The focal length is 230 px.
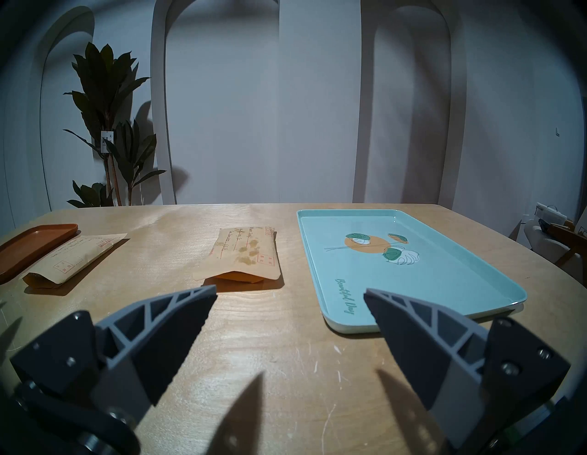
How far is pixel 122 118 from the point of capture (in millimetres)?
1255

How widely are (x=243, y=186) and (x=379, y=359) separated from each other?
158.9 cm

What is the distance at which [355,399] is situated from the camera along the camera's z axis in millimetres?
128

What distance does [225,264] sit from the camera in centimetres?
24.4

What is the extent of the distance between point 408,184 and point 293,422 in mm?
1920

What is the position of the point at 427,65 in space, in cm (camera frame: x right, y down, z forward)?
(104.3, -121.7, 144.6)

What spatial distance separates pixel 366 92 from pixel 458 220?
1.41m

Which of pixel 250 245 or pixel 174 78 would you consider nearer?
pixel 250 245

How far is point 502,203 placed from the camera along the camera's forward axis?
1620 millimetres

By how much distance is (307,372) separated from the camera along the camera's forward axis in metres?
0.15

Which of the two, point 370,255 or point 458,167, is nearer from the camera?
point 370,255

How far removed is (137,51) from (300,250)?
1.70 meters

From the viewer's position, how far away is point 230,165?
159.0cm

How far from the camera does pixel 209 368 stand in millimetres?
150

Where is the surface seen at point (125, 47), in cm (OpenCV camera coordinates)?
(-105.2, -114.5, 111.1)

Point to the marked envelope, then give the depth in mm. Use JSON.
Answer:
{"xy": [244, 254], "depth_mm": 264}

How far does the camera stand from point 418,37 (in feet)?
4.50

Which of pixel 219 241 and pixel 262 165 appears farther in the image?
pixel 262 165
